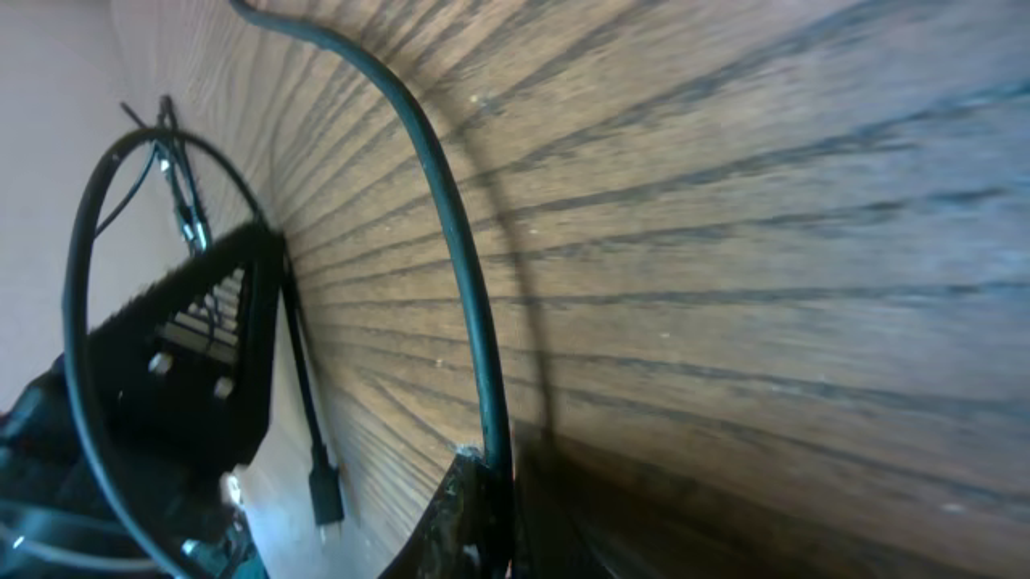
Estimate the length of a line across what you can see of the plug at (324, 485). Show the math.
Actual span ≈ 3.6 cm
Endpoints: (318, 446), (330, 524)
Span in the image = √((330 - 318)² + (524 - 446)²) = 79 px
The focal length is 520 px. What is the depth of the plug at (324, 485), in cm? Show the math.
Depth = focal length × actual span / span in the image = 520 × 3.6 / 79 = 23.7 cm
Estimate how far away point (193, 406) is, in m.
0.174
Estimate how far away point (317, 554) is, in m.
0.321
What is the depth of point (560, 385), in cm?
8.6
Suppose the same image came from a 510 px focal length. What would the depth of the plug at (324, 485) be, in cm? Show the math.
Depth = focal length × actual span / span in the image = 510 × 3.6 / 79 = 23.2 cm
